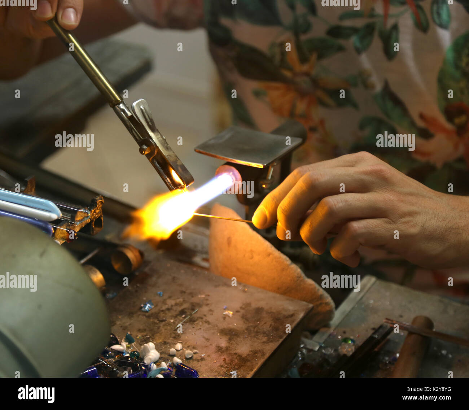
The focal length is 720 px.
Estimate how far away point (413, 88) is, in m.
0.734
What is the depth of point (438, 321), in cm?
59.5
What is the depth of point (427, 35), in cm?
70.9
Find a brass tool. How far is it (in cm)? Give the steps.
Pixel: (131, 118)
Opposite edges: (51, 20), (187, 186)
Size in the image = √((187 - 51)² + (186 - 20)²) = 215 px
Actual size ≈ 15.0 cm
Distance from the camera = focal length × actual size / size in the image = 720 × 15.0 / 215 = 50.2 cm
